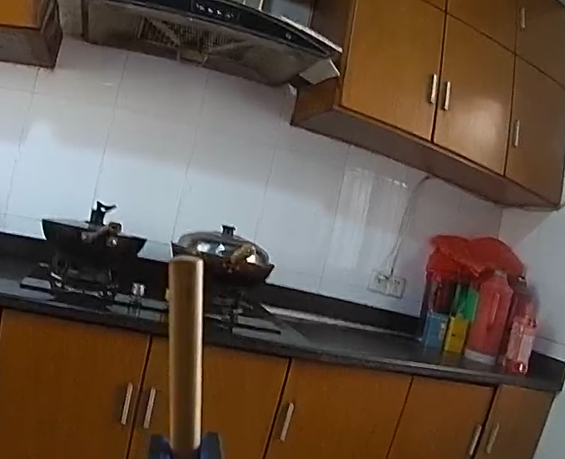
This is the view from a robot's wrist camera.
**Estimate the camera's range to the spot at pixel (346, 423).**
1.400 meters

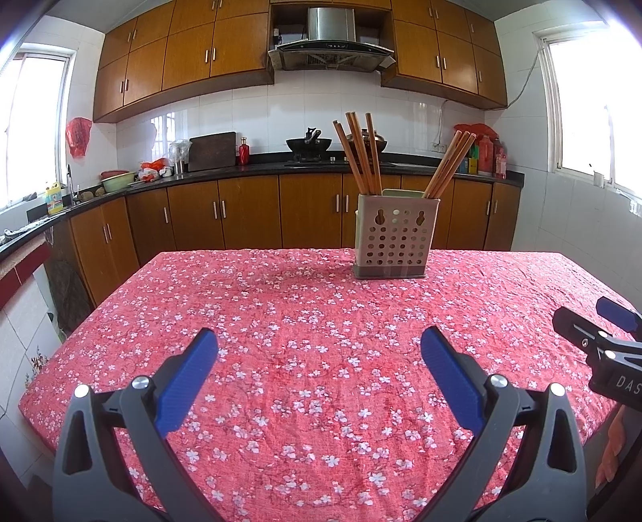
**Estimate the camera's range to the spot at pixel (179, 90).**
1.289 meters

